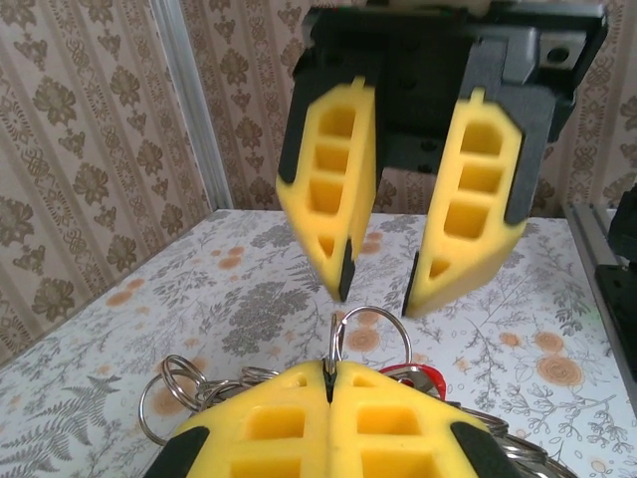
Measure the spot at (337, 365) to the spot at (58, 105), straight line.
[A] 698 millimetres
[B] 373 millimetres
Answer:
A
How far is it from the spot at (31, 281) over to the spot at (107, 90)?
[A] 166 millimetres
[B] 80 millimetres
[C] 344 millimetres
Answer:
C
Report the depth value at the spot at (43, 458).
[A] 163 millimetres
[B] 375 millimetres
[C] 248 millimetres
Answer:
B
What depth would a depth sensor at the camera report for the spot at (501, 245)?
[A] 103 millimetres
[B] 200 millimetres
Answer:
A
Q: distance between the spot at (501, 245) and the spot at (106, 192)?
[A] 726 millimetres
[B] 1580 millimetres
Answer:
A
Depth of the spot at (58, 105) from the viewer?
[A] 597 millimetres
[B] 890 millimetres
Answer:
A
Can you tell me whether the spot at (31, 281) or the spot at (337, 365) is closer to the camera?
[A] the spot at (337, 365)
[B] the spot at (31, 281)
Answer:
A
